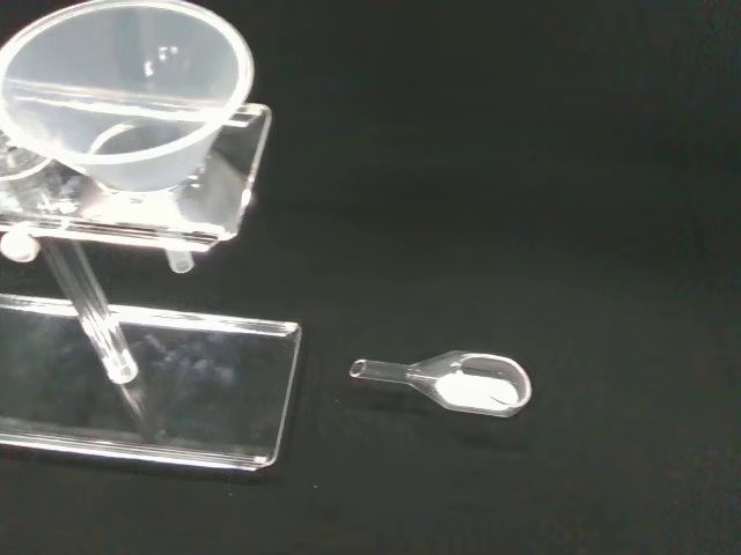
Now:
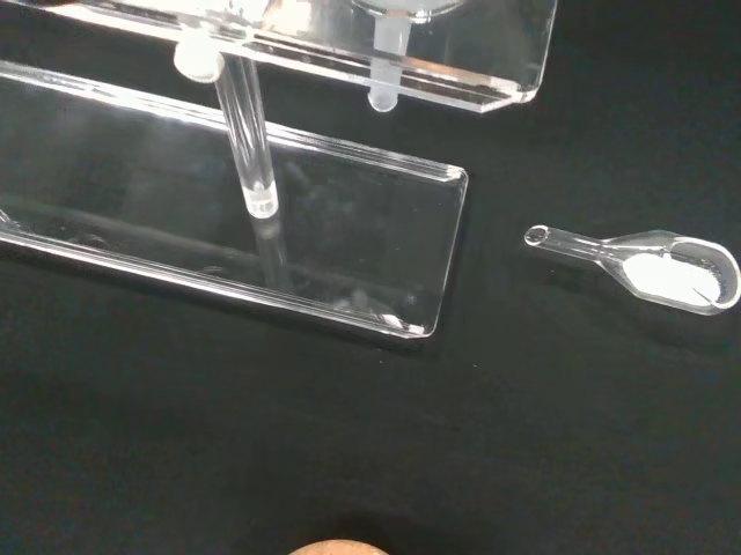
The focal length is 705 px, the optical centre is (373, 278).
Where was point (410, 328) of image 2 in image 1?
[255, 460]
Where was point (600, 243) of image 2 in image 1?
[410, 368]
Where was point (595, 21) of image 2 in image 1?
[401, 202]
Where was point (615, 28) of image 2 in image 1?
[417, 205]
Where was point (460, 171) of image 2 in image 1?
[295, 326]
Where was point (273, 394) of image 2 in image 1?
[130, 535]
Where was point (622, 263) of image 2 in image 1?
[434, 382]
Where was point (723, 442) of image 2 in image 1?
[533, 525]
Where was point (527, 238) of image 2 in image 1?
[351, 372]
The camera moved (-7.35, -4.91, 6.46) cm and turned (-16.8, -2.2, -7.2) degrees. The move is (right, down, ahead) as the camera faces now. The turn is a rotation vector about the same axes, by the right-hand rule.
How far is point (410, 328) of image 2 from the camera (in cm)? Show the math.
Same point in image 1: (255, 460)
Lens distortion: small
Without the rotation = (255, 460) rotated by (16.8, 2.2, 7.2) degrees = (277, 236)
Shift in x = 277 - 410 = -133 px
Pixels from centre = 277 - 373 = -96 px
Depth = (focal length · move right - pixels from centre · move ahead) / shift = (705 · (-7.35) - (-96) · 6.46) / (-133) = (-5181.75 - (-620.16)) / (-133) = -4561.59 / (-133) = 34.3 cm
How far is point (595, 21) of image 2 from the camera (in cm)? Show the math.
Same point in image 1: (401, 202)
Lens distortion: small
Without the rotation = (401, 202) rotated by (16.8, 2.2, 7.2) degrees = (455, -14)
Shift in x = 455 - 595 = -140 px
Pixels from centre = 455 - 373 = 82 px
Depth = (focal length · move right - pixels from centre · move ahead) / shift = (705 · (-7.35) - 82 · 6.46) / (-140) = (-5181.75 - 529.72) / (-140) = -5711.47 / (-140) = 40.8 cm
